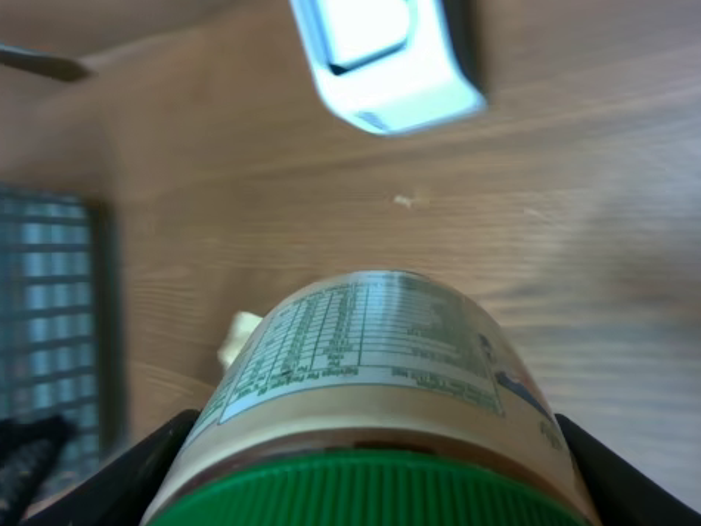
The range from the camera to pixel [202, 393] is 0.520 meters.
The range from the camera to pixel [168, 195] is 0.556 meters.
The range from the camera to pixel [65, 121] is 0.746 meters.
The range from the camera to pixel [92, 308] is 0.600 meters.
